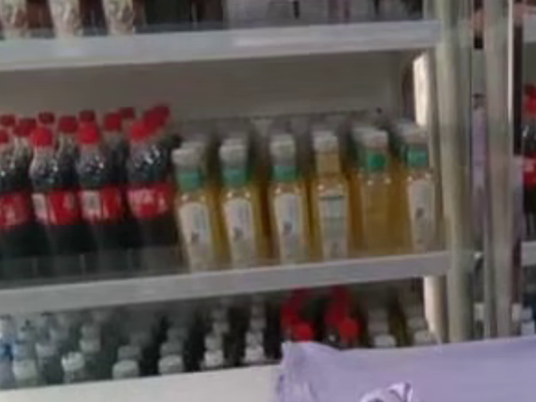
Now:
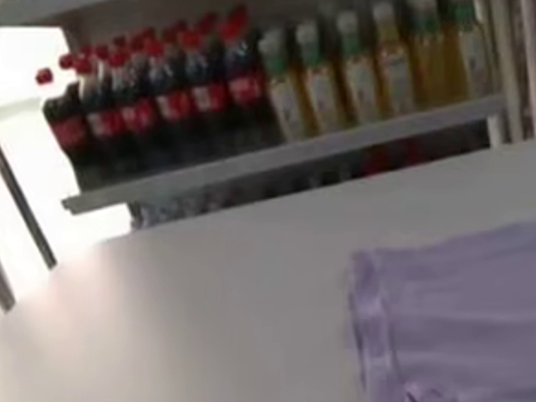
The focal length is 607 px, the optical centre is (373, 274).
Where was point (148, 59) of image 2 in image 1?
[32, 148]
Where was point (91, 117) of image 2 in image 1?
out of view
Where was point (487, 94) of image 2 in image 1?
[432, 250]
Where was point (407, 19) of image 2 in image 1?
[352, 153]
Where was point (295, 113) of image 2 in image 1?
[205, 238]
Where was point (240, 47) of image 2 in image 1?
[150, 152]
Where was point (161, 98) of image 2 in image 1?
[37, 196]
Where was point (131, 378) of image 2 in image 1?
out of view
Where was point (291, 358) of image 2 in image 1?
out of view
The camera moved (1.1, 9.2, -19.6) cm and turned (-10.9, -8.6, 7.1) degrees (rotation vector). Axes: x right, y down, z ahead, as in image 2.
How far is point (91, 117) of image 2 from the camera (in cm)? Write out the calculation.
Same point in image 1: out of view, so can't triangulate
Depth ~ 114.9 cm
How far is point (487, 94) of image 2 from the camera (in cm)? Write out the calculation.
Same point in image 1: (432, 250)
Lens distortion: small
Without the rotation = (432, 250) rotated by (10.9, 8.6, -7.1) degrees = (518, 116)
Parallax in x = 518 - 487 = 31 px
Pixels from centre = 518 - 373 = 145 px
Depth = (focal length * move right - pixels from centre * move ahead) / parallax = (607 * 1.1 - 145 * (-19.6)) / 31 = (667.7 - (-2842)) / 31 = 3509.7 / 31 = 113.2 cm
